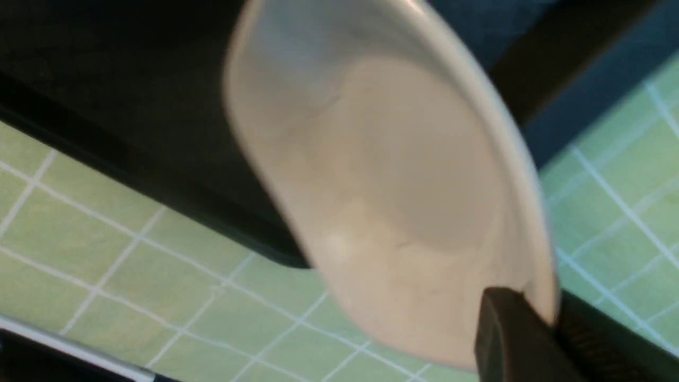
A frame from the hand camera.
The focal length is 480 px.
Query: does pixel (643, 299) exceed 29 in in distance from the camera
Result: no
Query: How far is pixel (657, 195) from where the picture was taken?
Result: 25.9 cm.
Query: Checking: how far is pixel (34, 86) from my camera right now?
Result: That's 17.5 cm.
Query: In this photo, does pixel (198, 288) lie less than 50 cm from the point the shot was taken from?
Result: yes
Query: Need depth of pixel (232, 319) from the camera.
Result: About 26.0 cm from the camera.
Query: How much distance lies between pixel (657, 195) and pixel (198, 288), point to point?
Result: Somewhere around 24.7 cm.
